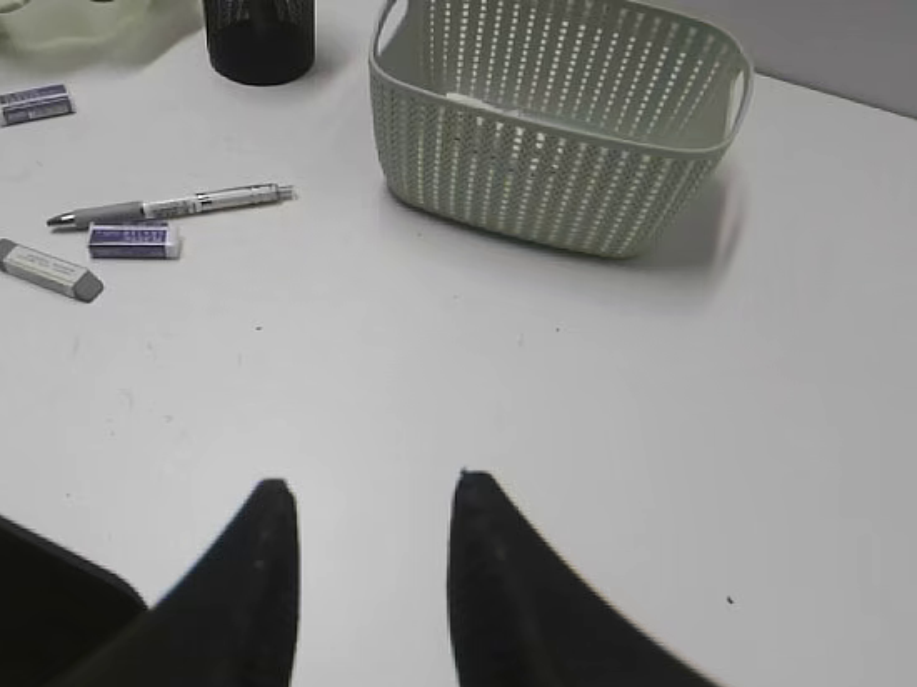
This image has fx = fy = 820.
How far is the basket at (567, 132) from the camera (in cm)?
42.8
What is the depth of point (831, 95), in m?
0.61
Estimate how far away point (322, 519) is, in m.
0.38
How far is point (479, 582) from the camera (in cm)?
9.8
